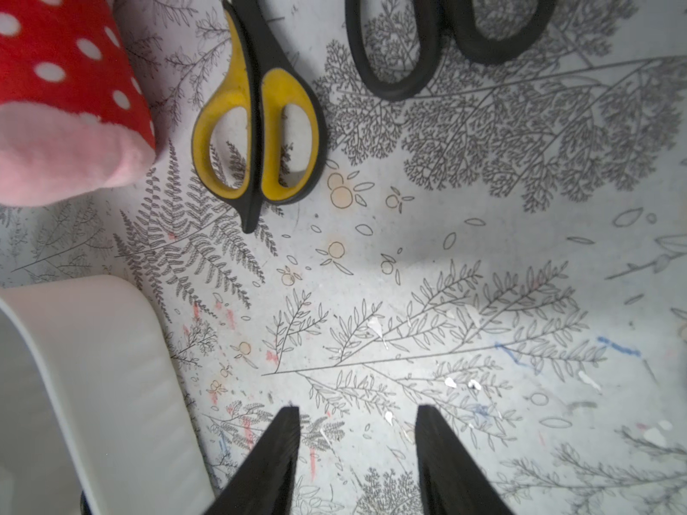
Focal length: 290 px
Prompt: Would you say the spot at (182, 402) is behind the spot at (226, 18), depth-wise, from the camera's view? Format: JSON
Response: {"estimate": true}

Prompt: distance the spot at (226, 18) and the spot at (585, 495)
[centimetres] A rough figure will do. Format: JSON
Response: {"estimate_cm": 26}

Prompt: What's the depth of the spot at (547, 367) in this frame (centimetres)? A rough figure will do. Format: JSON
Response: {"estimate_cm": 11}

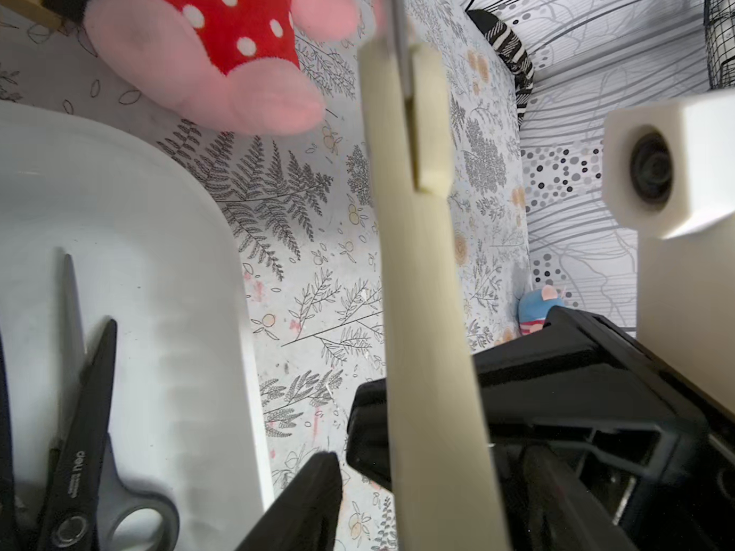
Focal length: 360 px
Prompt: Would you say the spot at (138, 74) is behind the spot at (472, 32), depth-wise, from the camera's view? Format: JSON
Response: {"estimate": false}

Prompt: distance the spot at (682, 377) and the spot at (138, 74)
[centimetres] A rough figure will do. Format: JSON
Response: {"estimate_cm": 22}

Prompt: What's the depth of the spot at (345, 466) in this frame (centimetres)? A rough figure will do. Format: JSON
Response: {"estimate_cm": 29}

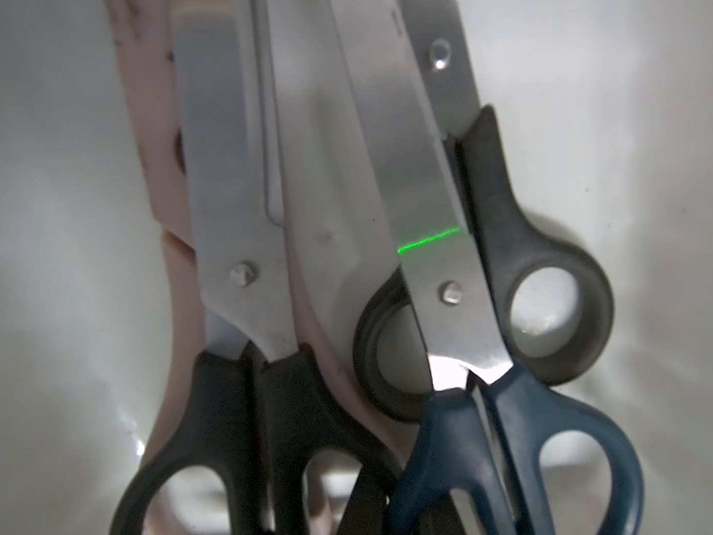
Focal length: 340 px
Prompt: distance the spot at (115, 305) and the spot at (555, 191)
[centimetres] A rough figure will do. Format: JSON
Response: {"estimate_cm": 10}

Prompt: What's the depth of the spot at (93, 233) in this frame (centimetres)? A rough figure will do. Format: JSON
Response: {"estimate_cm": 8}

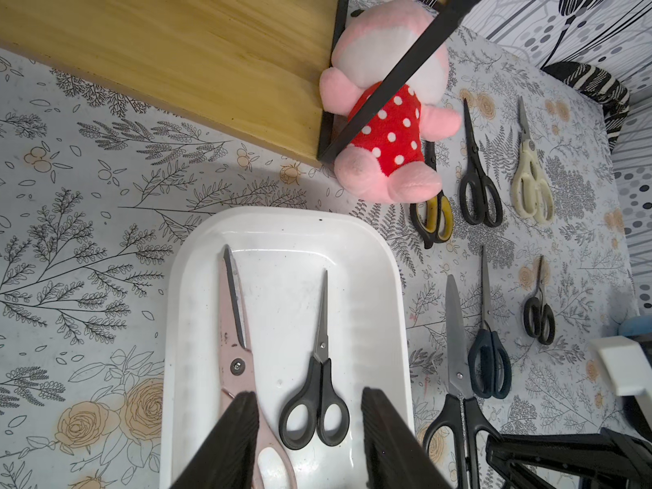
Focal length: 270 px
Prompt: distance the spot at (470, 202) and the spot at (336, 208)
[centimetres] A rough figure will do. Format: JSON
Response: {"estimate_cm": 20}

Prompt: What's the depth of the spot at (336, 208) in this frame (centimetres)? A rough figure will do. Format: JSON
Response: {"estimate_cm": 29}

